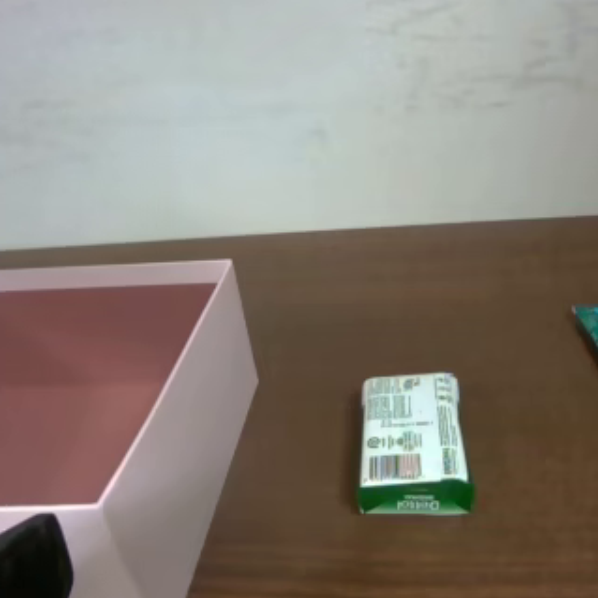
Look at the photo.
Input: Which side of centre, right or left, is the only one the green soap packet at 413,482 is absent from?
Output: left
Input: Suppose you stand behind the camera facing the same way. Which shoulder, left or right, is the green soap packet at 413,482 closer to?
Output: right
